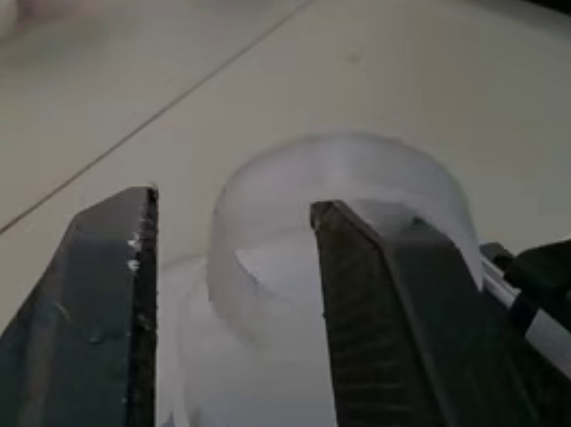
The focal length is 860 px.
Less than 16 centimeters from the camera: is that where the point at (359, 397) is?
yes
How far from the camera would you say the point at (354, 397) is?
8.6 centimeters
Looking at this photo, what's the depth of the point at (452, 289)?
8.0 centimeters
How far into the scene is the point at (350, 410), counting from the camera?
8.7 centimeters
Between the point at (452, 289) and the point at (400, 328), what's the distance?
0.8 centimeters
Estimate, in the real 3D scene, the distance from the point at (16, 76) to the point at (350, 410).
44.1 centimeters
Find the distance between the point at (92, 118) and the camera.
47.0 centimeters
